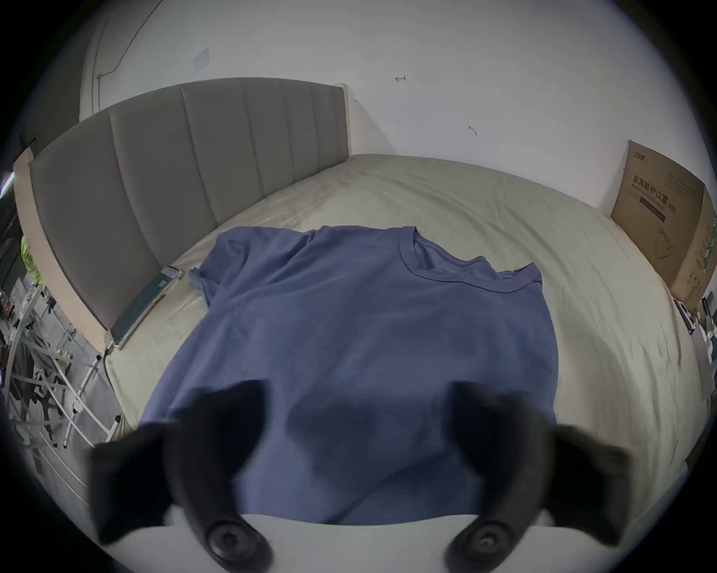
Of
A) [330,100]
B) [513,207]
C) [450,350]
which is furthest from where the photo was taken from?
[330,100]

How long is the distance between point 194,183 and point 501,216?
2.057 ft

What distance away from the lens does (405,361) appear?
6.34 inches

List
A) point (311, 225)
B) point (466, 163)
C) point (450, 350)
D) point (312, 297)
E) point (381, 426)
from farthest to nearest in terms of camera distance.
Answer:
point (466, 163), point (311, 225), point (312, 297), point (450, 350), point (381, 426)

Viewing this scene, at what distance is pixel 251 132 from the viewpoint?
0.385m

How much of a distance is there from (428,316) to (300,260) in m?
0.157

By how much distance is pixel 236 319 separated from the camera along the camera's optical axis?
0.631 feet

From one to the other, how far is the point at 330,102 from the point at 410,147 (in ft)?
1.419

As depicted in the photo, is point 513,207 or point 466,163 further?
point 466,163

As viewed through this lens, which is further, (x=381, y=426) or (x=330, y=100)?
(x=330, y=100)

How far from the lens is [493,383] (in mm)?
139

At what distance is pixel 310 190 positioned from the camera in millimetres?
504

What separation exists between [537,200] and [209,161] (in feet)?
2.893

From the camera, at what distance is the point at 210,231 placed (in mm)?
379

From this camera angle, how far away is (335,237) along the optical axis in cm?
28.2

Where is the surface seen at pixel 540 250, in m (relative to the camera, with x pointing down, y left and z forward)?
(-0.062, -0.308, 0.270)

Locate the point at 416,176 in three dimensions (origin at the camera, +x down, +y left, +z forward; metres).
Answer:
(-0.332, -0.172, 0.562)

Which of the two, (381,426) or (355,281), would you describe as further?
(355,281)

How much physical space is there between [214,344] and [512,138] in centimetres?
120.2

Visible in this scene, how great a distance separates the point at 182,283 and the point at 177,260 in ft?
0.335

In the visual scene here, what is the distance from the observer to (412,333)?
0.180 metres

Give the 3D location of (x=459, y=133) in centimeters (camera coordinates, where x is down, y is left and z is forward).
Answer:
(-70.2, -45.9, 73.0)

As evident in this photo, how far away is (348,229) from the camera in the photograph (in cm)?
29.7
